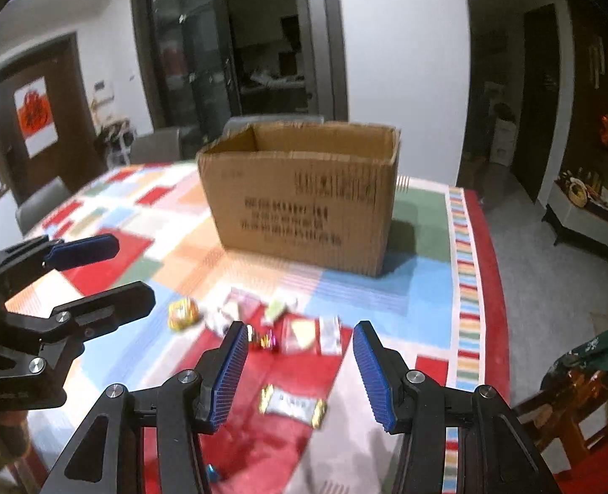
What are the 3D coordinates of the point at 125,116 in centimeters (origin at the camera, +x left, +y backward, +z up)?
(159.8, -170.5, 119.5)

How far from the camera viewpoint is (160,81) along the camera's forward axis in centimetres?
150.9

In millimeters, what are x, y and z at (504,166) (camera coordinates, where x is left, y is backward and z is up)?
(-2550, -2460, 1055)

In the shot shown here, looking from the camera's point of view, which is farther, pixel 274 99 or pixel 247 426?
pixel 274 99

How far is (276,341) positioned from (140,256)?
0.311 metres

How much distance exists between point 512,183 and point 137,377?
10.541 ft

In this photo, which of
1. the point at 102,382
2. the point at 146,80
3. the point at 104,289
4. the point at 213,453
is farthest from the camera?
the point at 146,80

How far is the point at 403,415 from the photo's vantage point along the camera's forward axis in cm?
6.2

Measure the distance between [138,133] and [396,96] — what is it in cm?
205.3

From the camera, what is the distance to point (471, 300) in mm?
265

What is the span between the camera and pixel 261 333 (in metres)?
0.264

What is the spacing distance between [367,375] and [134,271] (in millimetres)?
407

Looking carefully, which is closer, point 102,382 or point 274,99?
point 102,382

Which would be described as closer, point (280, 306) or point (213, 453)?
point (213, 453)

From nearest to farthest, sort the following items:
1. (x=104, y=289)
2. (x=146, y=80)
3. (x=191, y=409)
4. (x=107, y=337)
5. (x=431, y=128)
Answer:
(x=191, y=409) → (x=107, y=337) → (x=104, y=289) → (x=431, y=128) → (x=146, y=80)

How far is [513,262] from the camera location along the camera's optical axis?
1262 mm

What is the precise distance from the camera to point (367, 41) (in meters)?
0.898

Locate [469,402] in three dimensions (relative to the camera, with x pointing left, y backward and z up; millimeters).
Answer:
(-56, -62, -51)

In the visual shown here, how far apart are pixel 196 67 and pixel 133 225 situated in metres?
1.528

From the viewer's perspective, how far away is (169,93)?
5.158 feet

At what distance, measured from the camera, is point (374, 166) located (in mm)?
218

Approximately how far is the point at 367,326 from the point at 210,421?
7.8 centimetres

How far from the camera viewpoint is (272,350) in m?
0.247
